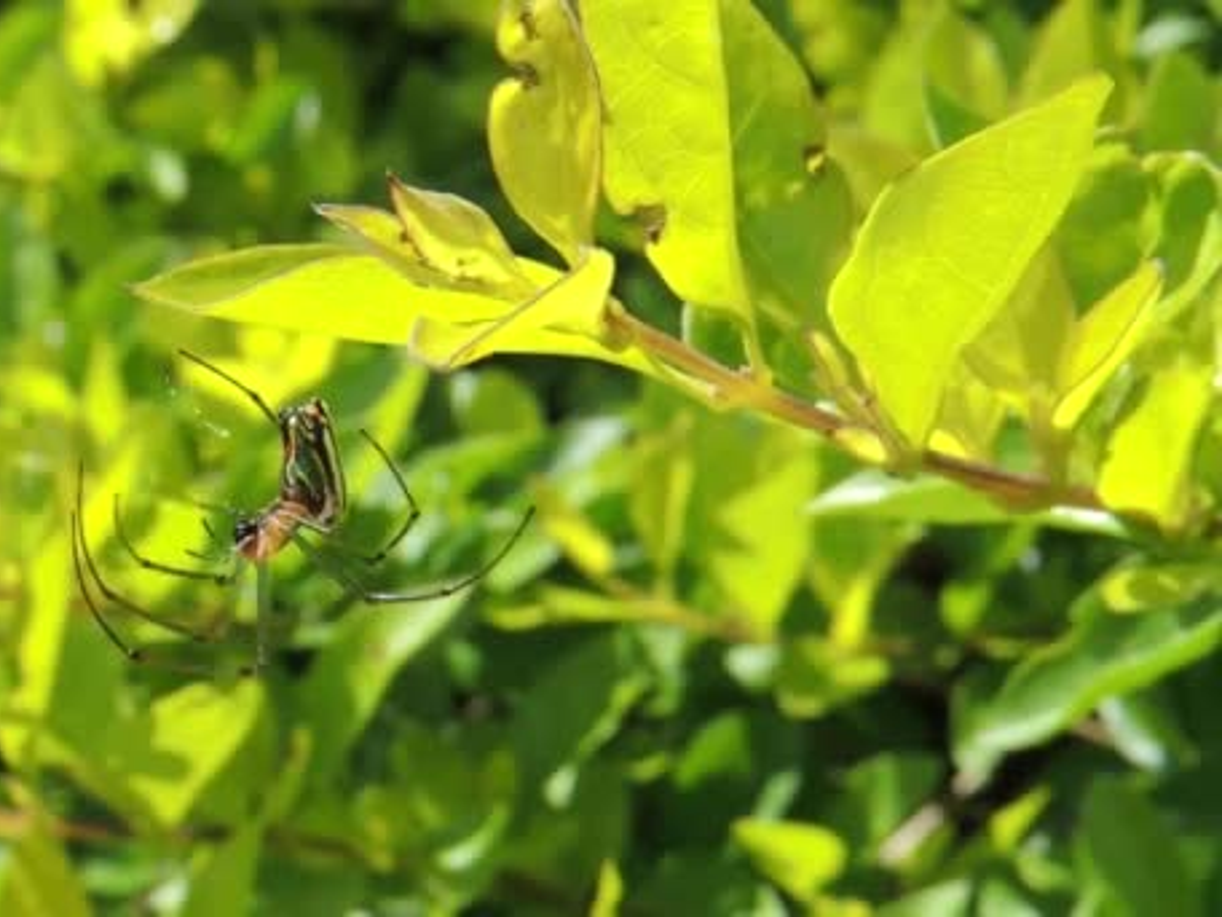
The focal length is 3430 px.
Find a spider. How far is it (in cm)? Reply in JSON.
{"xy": [274, 529], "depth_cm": 22.1}
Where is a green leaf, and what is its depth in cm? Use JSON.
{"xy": [352, 298], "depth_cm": 19.9}
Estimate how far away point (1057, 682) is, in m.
0.248
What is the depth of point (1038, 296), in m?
0.215
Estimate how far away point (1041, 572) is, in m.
0.284
